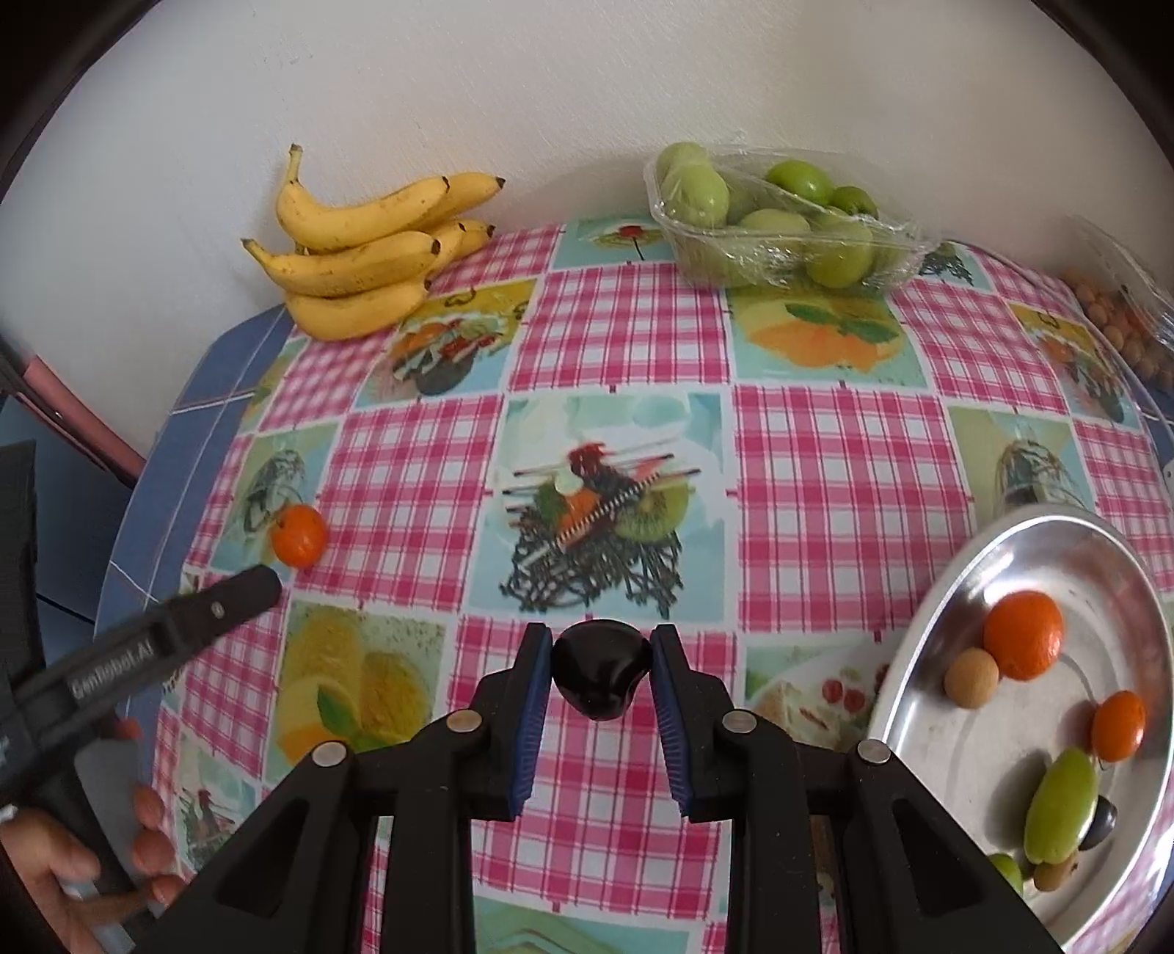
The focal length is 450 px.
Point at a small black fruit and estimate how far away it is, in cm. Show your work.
Position in the image: (602, 666)
Edges: (556, 640), (636, 688)
Size in the image = sqrt((636 - 556)^2 + (688 - 640)^2) = 93 px
True size ≈ 2.4 cm
Distance from the camera = focal length * true size / size in the image = 450 * 2.4 / 93 = 11.6 cm
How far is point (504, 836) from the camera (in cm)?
15.2
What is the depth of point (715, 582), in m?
0.18
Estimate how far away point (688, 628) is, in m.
0.18
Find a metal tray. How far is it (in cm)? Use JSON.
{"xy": [954, 610], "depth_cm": 13.4}
